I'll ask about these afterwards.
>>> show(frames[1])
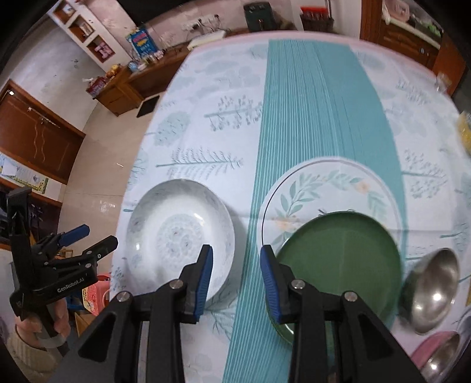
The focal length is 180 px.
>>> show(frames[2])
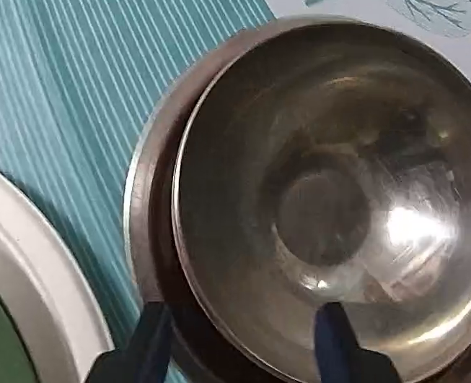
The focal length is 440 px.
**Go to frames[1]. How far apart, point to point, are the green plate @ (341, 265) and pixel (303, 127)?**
0.200 m

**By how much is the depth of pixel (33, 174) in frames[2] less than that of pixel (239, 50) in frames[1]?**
0.168 m

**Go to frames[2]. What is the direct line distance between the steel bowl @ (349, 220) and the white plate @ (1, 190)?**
0.135 m

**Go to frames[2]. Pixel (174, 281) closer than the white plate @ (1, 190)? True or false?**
True

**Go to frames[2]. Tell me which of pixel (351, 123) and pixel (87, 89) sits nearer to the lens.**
Pixel (351, 123)

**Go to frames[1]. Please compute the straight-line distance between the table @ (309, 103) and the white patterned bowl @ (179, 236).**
0.295 m

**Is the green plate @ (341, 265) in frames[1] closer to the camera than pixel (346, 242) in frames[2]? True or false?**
False

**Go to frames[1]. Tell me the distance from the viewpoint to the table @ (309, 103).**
0.250 m

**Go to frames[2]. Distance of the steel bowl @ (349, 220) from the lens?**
0.155 m

